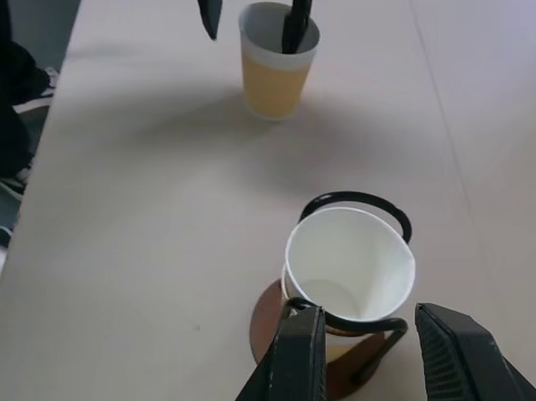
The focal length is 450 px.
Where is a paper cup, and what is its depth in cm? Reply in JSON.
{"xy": [273, 74], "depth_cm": 42.2}
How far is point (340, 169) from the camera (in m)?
0.467
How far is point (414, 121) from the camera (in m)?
0.527
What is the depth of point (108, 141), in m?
0.426
